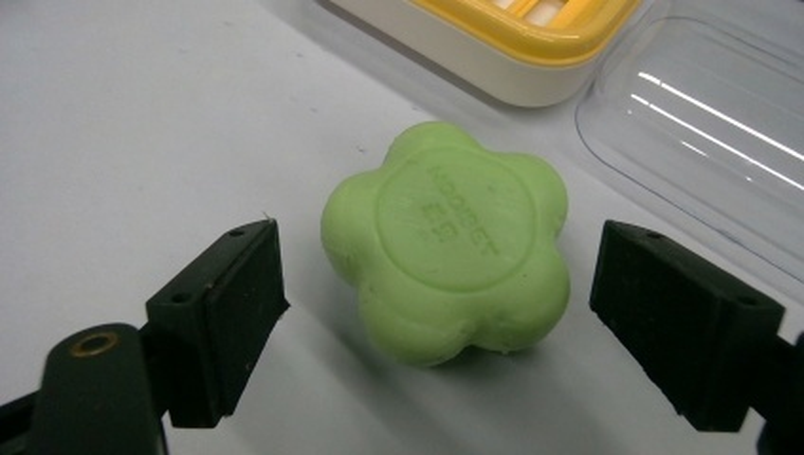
the green flower-shaped soap near (452, 243) depth (centimeters): 9.5
estimated width of the green flower-shaped soap near (452, 243) (centimeters): 6.0
